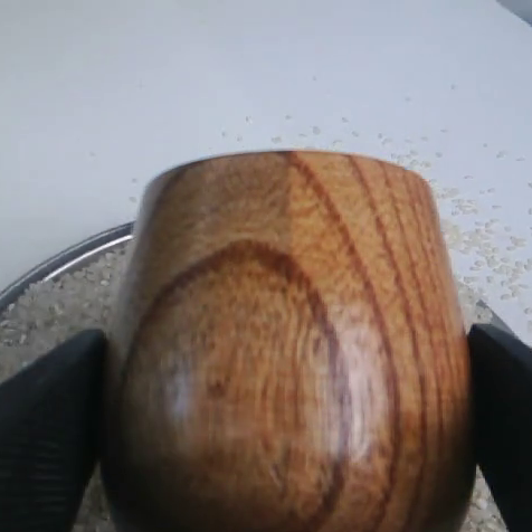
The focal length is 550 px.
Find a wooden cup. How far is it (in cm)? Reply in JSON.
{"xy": [287, 379], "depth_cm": 8.0}
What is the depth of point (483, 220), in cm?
32.4
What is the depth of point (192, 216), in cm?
9.2
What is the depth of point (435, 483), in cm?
8.7
